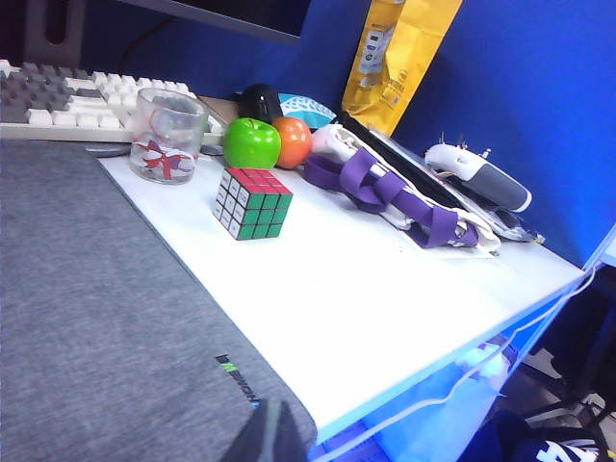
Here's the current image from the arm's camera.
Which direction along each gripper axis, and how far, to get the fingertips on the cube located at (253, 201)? Left: 5.8 cm, down: 11.0 cm and forward: 34.1 cm.
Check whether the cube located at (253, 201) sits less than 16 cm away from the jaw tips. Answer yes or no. No.
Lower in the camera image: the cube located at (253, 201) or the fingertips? The fingertips.
